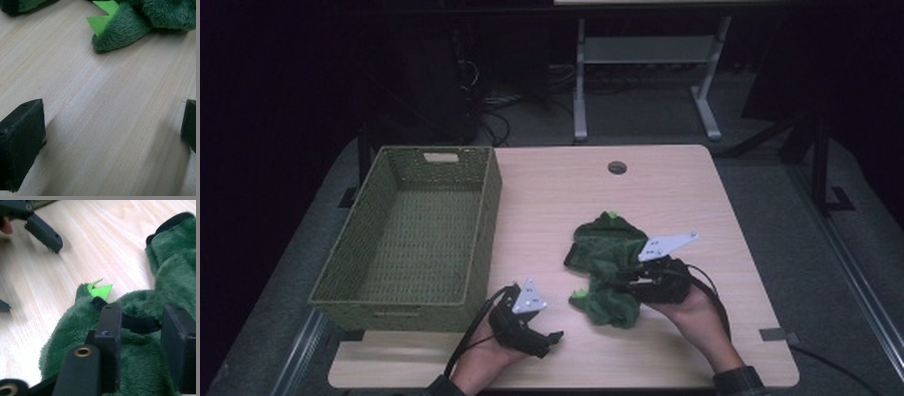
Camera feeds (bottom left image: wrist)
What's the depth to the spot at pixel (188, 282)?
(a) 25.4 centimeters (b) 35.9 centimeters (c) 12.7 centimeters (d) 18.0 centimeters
c
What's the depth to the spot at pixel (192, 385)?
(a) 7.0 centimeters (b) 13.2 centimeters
a
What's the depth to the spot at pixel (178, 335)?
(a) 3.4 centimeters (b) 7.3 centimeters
b
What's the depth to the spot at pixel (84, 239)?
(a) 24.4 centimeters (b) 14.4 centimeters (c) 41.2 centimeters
a
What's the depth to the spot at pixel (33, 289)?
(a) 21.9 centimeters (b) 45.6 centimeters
a
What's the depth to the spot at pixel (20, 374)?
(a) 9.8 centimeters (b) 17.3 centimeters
b
